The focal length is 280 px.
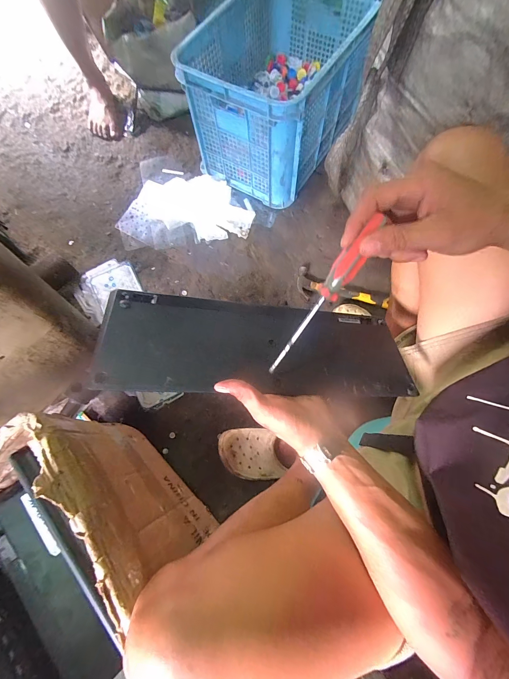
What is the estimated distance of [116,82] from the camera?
1.107m

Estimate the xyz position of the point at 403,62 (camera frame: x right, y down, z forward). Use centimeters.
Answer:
(26.7, -49.2, 52.3)

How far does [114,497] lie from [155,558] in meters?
0.091

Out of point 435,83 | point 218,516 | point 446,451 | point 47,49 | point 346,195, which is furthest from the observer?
point 47,49

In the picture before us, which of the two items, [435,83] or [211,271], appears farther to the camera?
[211,271]

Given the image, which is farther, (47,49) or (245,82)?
(47,49)

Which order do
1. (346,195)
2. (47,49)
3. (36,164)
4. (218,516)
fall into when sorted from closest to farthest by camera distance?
(218,516)
(346,195)
(36,164)
(47,49)

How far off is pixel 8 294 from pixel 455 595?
0.664m

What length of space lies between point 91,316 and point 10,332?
1.007 ft

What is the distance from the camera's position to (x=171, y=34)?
0.870 meters

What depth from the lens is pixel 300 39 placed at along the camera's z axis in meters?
0.906

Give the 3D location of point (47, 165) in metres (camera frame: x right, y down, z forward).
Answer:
(-0.677, -0.565, 0.955)

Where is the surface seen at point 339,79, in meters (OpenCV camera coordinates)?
(0.224, -0.678, 0.769)

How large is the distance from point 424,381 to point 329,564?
303mm

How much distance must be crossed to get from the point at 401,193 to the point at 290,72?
103.6cm

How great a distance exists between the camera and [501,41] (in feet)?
1.216

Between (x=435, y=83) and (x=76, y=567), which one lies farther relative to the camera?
(x=435, y=83)

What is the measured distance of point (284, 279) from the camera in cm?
83.6

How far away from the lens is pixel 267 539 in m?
0.307

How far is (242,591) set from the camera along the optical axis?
0.251m

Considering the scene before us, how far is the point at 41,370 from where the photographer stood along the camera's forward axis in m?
0.596

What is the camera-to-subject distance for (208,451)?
2.252ft

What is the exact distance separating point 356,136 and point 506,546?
0.858 metres
